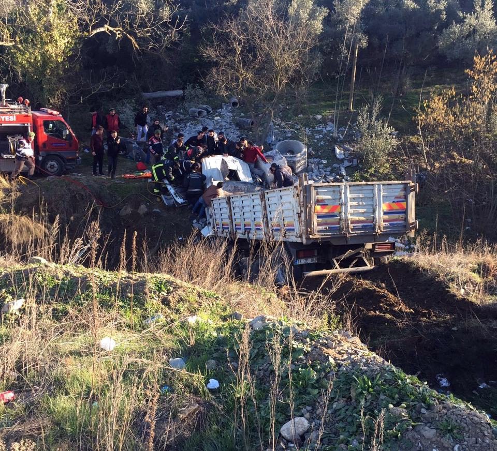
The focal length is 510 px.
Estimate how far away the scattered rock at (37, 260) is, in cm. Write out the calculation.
Endpoints: (28, 260), (47, 261)
Physical span: about 27.2 cm
Span in the image = sqrt((47 - 28)^2 + (261 - 260)^2) = 19 px
Distance = focal length * physical span / span in the image = 510 * 27.2 / 19 = 730.1 cm
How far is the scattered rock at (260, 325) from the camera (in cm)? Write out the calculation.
Endpoints: (251, 326), (266, 324)
Physical span: about 14.5 cm
Span in the image = sqrt((266 - 251)^2 + (326 - 324)^2) = 15 px
Distance = focal length * physical span / span in the image = 510 * 14.5 / 15 = 493.0 cm
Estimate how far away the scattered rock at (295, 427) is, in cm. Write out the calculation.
Endpoints: (283, 437), (307, 419)
Physical span: about 20.2 cm
Span in the image = sqrt((307 - 283)^2 + (437 - 419)^2) = 30 px
Distance = focal length * physical span / span in the image = 510 * 20.2 / 30 = 343.4 cm
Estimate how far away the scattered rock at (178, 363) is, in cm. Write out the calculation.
Endpoints: (168, 363), (185, 363)
Physical span: about 14.5 cm
Span in the image = 185 - 168 = 17 px
Distance = focal length * physical span / span in the image = 510 * 14.5 / 17 = 435.0 cm
